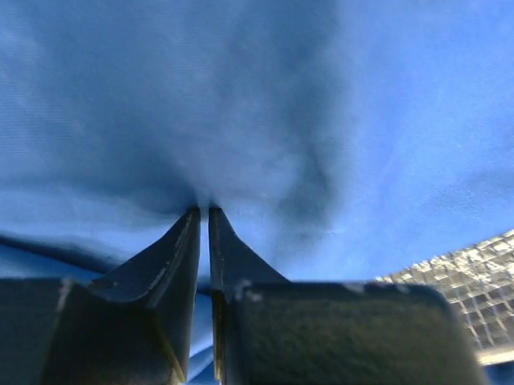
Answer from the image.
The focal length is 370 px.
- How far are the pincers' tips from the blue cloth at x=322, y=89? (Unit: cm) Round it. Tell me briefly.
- I estimate 7 centimeters.
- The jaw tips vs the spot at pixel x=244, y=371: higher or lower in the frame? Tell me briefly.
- The jaw tips are higher in the frame.
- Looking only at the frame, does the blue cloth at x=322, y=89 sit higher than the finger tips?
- Yes.
